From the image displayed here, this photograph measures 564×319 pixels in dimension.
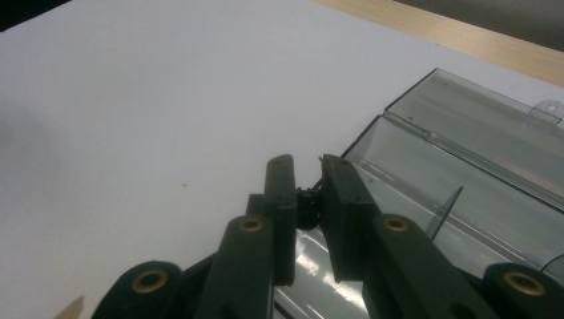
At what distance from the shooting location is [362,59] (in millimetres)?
284

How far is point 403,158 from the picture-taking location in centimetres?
20.0

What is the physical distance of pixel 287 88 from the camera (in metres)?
0.262

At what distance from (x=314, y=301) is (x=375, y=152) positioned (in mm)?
107

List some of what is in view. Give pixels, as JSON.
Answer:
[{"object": "open clear plastic box", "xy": [466, 173]}]

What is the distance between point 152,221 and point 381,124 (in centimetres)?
16.2

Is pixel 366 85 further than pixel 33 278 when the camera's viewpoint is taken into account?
Yes

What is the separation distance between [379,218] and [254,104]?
0.648ft

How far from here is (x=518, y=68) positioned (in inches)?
11.60

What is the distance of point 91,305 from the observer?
0.164 meters

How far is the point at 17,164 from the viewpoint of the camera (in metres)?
0.221

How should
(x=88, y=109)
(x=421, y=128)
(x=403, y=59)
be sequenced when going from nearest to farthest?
(x=421, y=128) < (x=88, y=109) < (x=403, y=59)

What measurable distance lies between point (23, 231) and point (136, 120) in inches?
4.28

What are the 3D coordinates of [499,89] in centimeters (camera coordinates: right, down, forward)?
(19.6, -6.3, 25.8)

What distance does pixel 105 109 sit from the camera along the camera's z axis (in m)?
0.252

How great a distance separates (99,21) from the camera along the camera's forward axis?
0.330m

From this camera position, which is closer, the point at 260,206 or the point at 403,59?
the point at 260,206

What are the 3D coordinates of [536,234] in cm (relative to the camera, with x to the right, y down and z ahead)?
(14.9, 4.4, 16.8)
